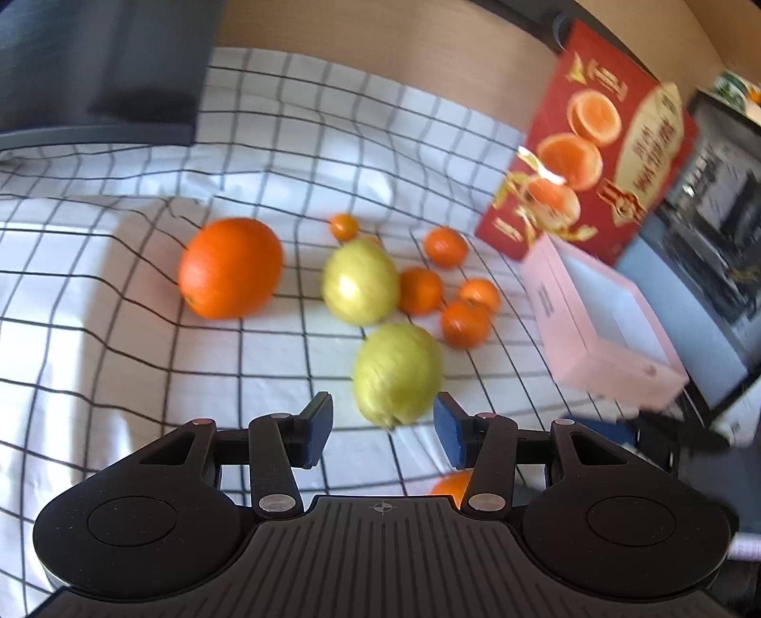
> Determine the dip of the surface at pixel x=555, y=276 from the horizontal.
about 83 degrees
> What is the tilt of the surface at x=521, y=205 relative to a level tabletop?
about 90 degrees
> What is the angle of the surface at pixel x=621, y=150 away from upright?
about 8 degrees
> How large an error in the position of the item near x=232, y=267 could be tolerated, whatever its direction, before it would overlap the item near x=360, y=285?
about 0.032 m
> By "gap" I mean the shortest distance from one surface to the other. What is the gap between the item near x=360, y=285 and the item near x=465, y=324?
about 0.050 m
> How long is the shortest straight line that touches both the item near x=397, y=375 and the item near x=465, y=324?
about 0.072 m
